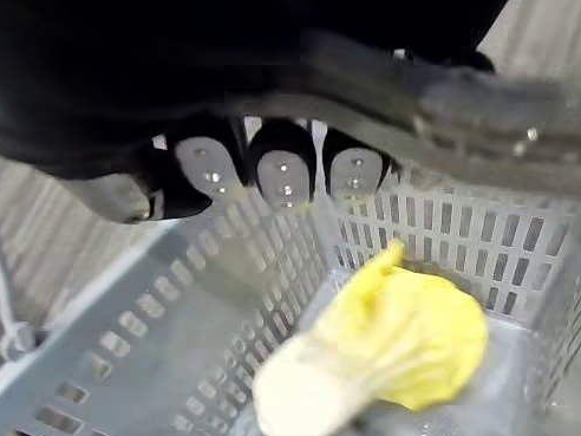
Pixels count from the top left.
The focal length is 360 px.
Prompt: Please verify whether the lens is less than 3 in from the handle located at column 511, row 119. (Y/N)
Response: Y

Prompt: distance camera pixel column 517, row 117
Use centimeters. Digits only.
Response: 4.9

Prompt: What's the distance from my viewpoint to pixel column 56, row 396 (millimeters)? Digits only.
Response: 166

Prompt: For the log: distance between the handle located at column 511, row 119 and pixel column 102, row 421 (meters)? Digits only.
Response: 0.230

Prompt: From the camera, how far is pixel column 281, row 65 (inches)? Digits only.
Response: 2.4

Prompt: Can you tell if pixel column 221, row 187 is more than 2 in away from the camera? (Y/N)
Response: Y

